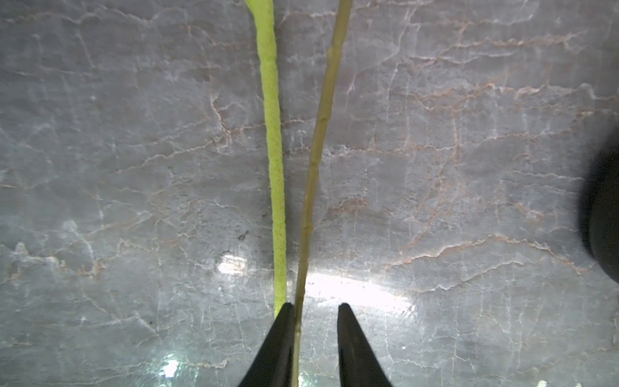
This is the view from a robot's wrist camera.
**Question:** Nearer to camera: pixel x=366, y=138, or pixel x=271, y=363?
**Answer:** Of pixel x=366, y=138 and pixel x=271, y=363, the shallower in depth is pixel x=271, y=363.

**Question:** Tell me how far into the scene the pale green stem @ x=274, y=132 sits, measured from the camera. Give it in inches.
**Answer:** The camera is separated from the pale green stem @ x=274, y=132 by 3.9 inches.

**Question:** Which is nearest the camera out of pixel x=508, y=301 and pixel x=130, y=191?
**Answer:** Comparing how far pixel x=508, y=301 and pixel x=130, y=191 are from the camera, the nearer is pixel x=130, y=191.

**Question:** From the camera, how far is pixel x=394, y=289 in inches?
**Answer:** By my estimate, pixel x=394, y=289 is 4.8 inches from the camera.

**Question:** what's the real distance the olive stem @ x=320, y=149 to the pale green stem @ x=274, y=132
Give it in inches.
**Answer:** The actual distance between the olive stem @ x=320, y=149 and the pale green stem @ x=274, y=132 is close to 0.9 inches.

